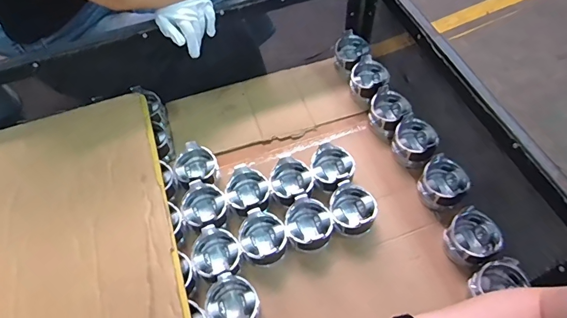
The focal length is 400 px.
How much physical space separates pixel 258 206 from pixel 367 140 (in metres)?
0.308

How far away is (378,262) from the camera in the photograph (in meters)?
0.736

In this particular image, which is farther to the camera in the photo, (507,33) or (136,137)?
(507,33)

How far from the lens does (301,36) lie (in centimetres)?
182.3

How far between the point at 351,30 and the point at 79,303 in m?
0.807

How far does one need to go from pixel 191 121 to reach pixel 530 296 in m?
0.753

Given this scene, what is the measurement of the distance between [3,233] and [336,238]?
601 mm

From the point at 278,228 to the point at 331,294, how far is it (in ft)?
0.486

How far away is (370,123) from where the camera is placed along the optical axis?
0.914 meters

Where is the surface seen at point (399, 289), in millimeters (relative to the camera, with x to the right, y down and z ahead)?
(206, 232, 704)

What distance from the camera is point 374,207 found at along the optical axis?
73.7 cm

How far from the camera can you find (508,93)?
4.705 ft

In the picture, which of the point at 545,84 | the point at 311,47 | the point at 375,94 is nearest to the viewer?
the point at 375,94

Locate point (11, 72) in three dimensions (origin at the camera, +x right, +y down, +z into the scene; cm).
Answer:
(-53.5, -17.1, 78.1)

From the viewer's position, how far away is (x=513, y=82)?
1.447 m

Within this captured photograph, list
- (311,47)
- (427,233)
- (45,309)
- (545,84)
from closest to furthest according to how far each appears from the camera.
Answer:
(45,309)
(427,233)
(545,84)
(311,47)

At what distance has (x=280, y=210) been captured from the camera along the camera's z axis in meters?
0.797

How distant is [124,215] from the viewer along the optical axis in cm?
70.7

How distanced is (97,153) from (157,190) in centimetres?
15.9

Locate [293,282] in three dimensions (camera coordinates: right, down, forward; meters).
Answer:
(0.018, 0.222, 0.714)

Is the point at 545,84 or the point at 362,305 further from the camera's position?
the point at 545,84

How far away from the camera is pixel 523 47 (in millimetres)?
1589

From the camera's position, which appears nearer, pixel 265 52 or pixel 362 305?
pixel 362 305
